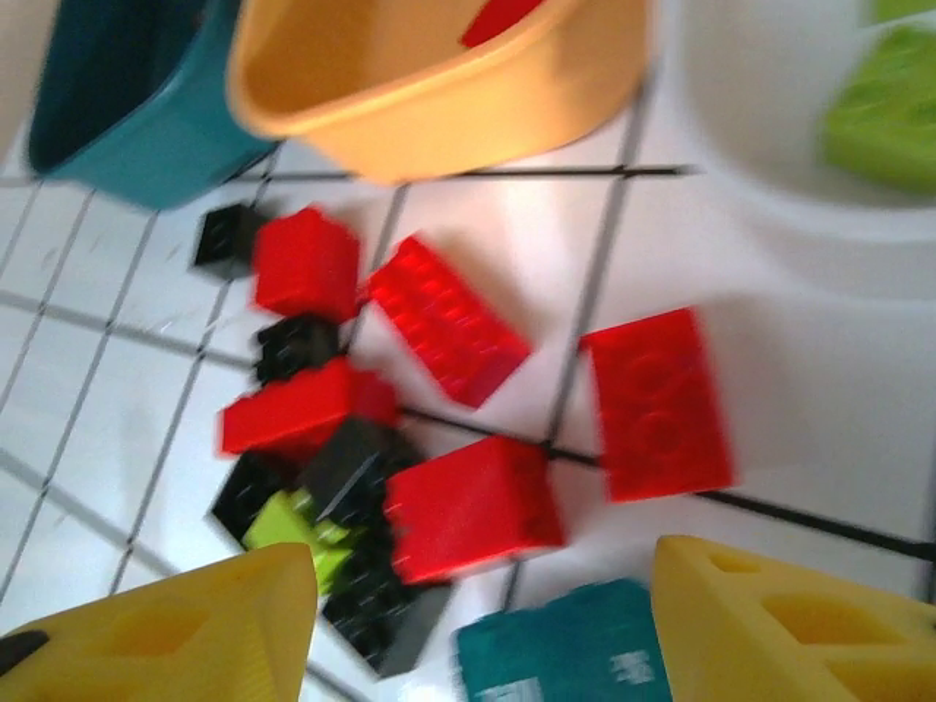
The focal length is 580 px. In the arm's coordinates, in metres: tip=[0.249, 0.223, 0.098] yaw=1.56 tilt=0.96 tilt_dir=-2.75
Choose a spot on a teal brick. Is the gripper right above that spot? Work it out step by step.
Teal brick: at (563, 650)
Spot straight below the gripper: (607, 576)
Offset right in the picture: about -0.013 m
Offset up in the picture: about -0.017 m
Picture right, in the arm's axes = (cos(yaw), sin(yaw)) = (cos(1.56), sin(1.56)) = (0.011, 1.000)
Picture up, in the arm's axes = (-sin(yaw), cos(yaw)) = (-1.000, 0.011)
Move = offset right * picture right + offset up * picture up = -0.013 * (0.011, 1.000) + (-0.017) * (-1.000, 0.011) = (0.017, -0.013) m
New position = tip + move = (0.249, 0.223) + (0.017, -0.013) = (0.266, 0.210) m
Length of the move = sqrt(0.017^2 + (-0.013)^2) = 0.021 m
Lined up (within 0.02 m)? 0.021 >= 0.02, so no
